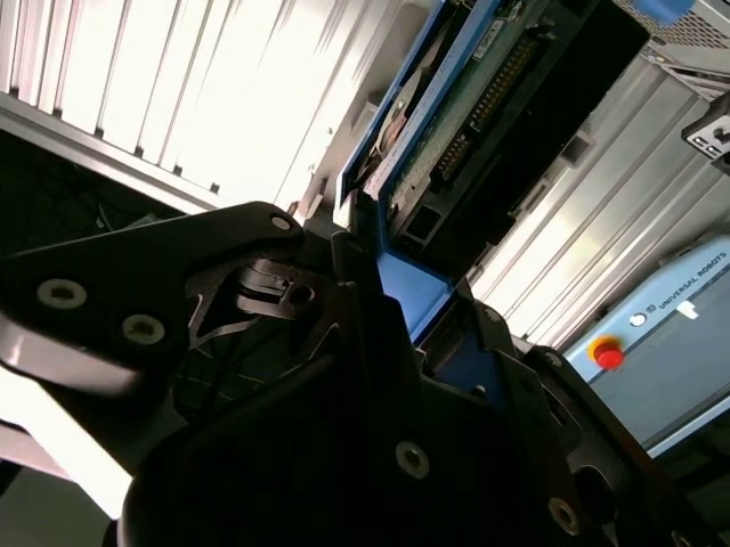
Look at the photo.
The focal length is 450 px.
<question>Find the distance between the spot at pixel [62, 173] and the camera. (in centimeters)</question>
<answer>130.1 cm or so.</answer>
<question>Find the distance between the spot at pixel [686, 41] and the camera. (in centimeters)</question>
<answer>29.1 cm or so.</answer>
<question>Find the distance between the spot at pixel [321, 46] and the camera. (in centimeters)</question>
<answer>39.4 cm or so.</answer>
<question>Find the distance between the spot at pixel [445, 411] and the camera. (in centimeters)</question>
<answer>8.4 cm or so.</answer>
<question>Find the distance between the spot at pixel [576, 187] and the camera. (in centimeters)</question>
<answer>45.6 cm or so.</answer>
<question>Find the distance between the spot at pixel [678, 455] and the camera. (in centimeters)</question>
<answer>185.2 cm or so.</answer>
